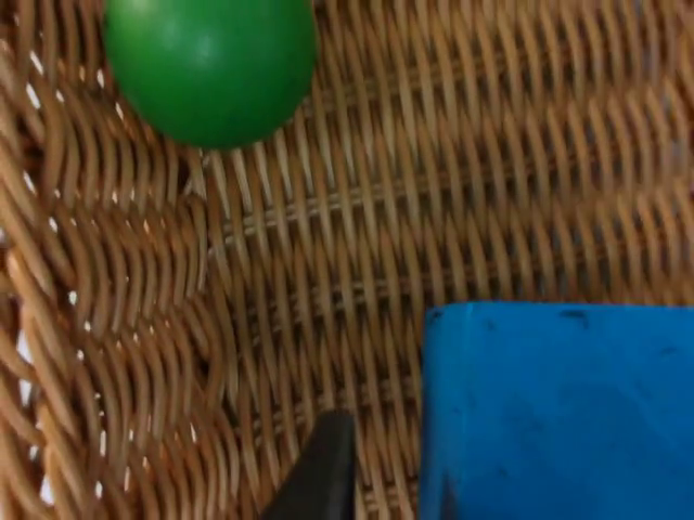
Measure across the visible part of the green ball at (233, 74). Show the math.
Physical size ≈ 4.1 cm
Endpoints: (113, 74), (311, 74)
Size in pixels = 311 − 113 = 198 px
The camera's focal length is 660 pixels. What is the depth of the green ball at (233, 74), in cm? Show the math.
Distance from the camera = focal length × physical size ÷ size in pixels = 660 × 4.1 ÷ 198 = 13.7 cm
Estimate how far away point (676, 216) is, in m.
0.170
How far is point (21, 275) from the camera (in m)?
0.116
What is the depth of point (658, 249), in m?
0.168
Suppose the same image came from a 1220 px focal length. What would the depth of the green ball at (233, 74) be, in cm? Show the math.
Distance from the camera = focal length × physical size ÷ size in pixels = 1220 × 4.1 ÷ 198 = 25.3 cm
